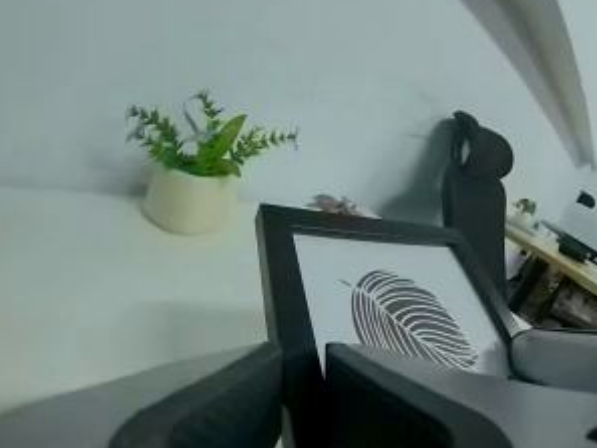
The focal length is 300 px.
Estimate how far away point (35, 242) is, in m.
0.256
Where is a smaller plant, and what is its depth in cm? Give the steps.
Pixel: (218, 147)
Endpoints: (212, 101), (212, 175)
Apparent size = 175 - 101 = 74 px
Physical size ≈ 9.8 cm
Depth = focal length * physical size / apparent size = 300 * 9.8 / 74 = 39.7 cm
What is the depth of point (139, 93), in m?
0.380
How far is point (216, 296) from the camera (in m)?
0.288
